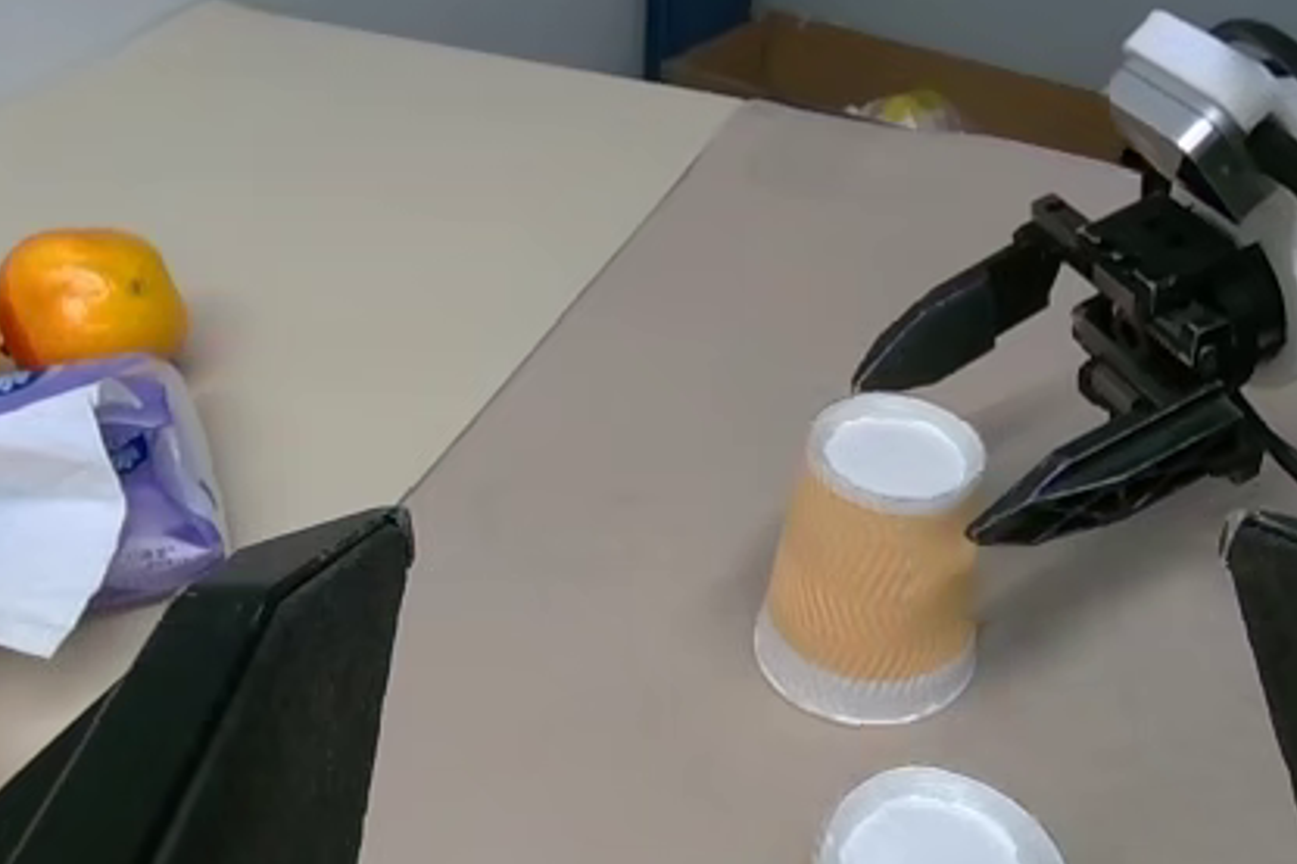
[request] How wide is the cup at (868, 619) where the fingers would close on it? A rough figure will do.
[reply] 2 inches or so.
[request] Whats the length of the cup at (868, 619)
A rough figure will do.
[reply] Roughly 4 inches.
